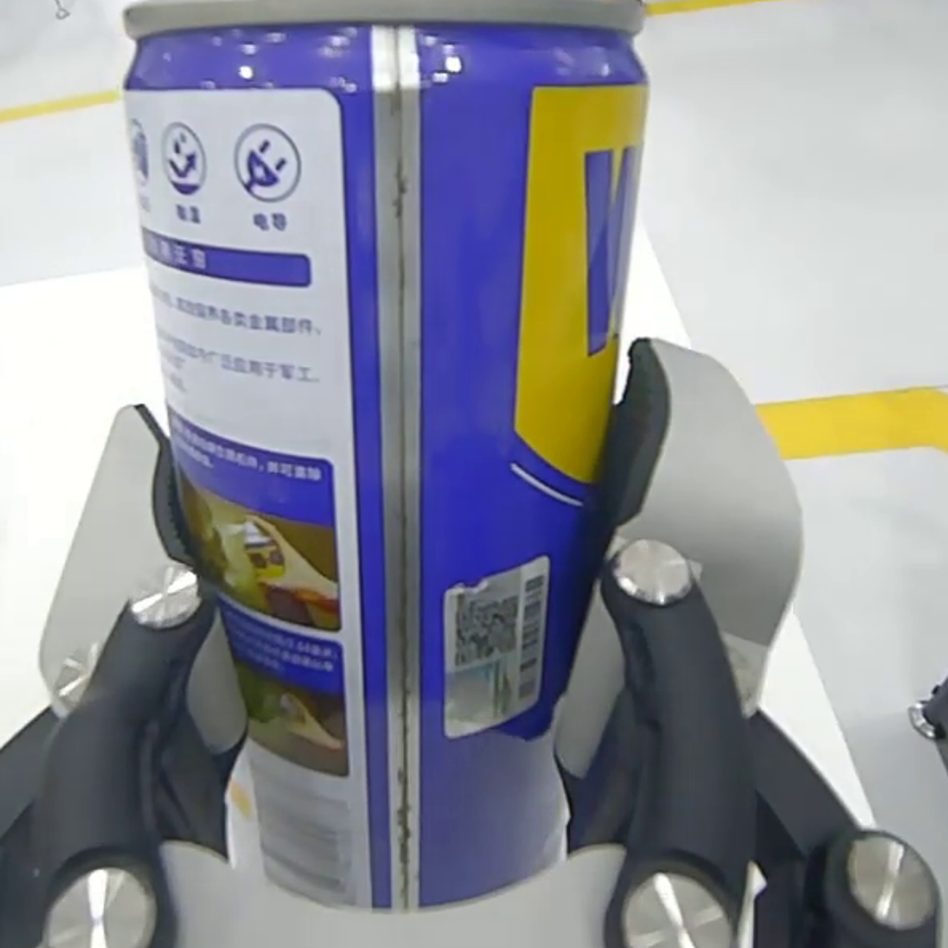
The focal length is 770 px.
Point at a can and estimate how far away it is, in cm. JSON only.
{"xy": [388, 117], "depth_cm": 7.2}
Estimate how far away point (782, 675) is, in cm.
19.6
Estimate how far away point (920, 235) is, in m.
1.190
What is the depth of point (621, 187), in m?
0.087
